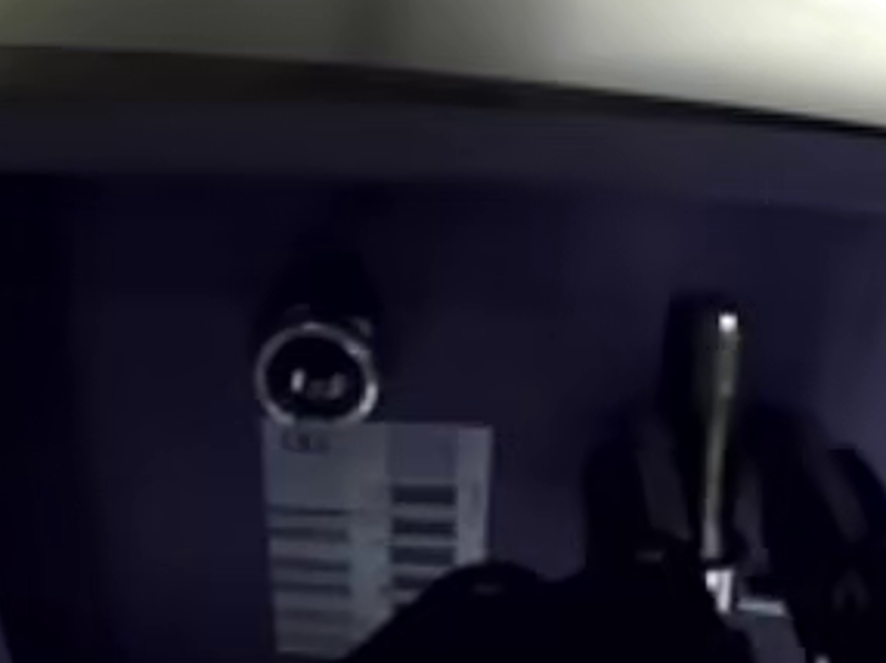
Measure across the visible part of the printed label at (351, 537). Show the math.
Physical size ≈ 3.6 cm
Edges: (267, 537), (487, 537)
Size in the image = 487 - 267 = 220 px
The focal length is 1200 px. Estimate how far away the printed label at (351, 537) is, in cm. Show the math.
Depth = focal length * physical size / size in the image = 1200 * 3.6 / 220 = 19.6 cm
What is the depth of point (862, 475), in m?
0.160
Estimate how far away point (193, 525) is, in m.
0.192
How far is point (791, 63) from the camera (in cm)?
16.1
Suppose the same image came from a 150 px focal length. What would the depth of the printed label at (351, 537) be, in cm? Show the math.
Depth = focal length * physical size / size in the image = 150 * 3.6 / 220 = 2.5 cm
